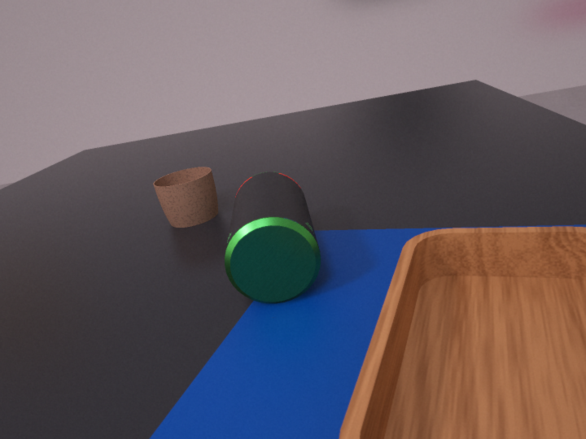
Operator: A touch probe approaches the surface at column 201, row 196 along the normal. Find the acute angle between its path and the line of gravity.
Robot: About 87°.
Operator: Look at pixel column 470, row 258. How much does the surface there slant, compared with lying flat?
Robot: About 90°.
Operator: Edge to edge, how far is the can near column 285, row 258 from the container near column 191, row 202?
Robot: About 9.4 cm.
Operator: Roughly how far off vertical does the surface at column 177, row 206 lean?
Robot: About 4°.
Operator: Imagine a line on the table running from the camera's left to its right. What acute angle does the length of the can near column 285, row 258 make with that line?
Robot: About 86°.
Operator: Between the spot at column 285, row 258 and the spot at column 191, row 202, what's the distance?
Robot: About 22.0 cm.
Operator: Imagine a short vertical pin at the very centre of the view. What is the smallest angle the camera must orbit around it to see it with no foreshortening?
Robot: About 22°.
